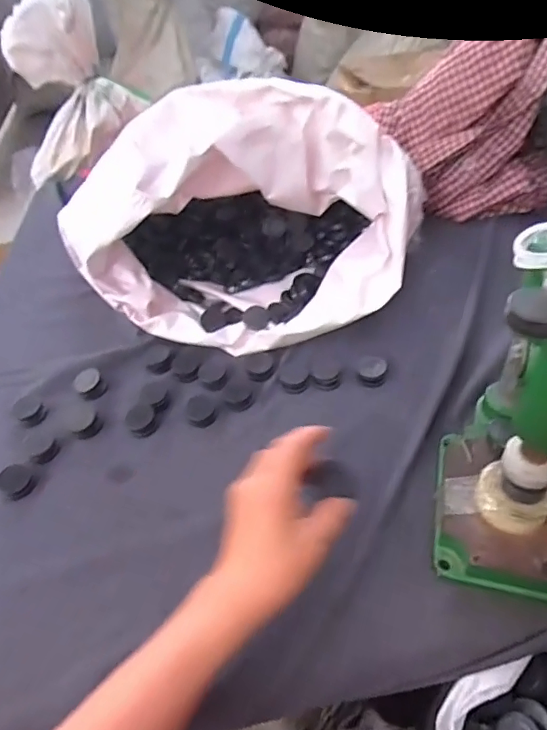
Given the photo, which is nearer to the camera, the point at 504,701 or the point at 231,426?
the point at 504,701

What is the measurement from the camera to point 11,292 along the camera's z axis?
76.2 centimetres

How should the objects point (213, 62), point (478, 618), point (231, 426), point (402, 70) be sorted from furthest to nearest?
point (213, 62) > point (402, 70) > point (231, 426) > point (478, 618)

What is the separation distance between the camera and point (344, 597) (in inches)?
15.90

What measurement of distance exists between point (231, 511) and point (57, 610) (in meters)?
0.187

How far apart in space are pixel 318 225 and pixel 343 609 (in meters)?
0.522

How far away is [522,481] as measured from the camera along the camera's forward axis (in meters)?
0.374

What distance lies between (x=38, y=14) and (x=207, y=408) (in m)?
0.915

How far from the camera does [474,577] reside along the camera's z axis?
40.5 centimetres

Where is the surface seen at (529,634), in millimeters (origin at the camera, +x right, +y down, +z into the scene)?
(197, 207, 381)

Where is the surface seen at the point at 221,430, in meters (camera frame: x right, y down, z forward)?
(-0.058, 0.072, 0.546)

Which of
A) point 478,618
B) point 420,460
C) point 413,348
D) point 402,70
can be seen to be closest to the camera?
point 478,618

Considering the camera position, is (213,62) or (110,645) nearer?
(110,645)

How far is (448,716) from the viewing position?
37.3 centimetres

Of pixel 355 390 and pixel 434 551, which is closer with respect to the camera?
pixel 434 551

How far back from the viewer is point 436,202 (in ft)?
2.598

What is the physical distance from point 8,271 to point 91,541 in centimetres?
52.3

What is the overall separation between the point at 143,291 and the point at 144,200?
0.398 ft

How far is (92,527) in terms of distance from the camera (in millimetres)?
464

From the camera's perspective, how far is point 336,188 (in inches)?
24.02

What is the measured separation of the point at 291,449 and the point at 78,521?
9.43 inches

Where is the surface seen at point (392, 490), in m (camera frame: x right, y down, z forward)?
(0.112, 0.117, 0.464)

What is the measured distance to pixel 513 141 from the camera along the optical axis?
72.5 cm
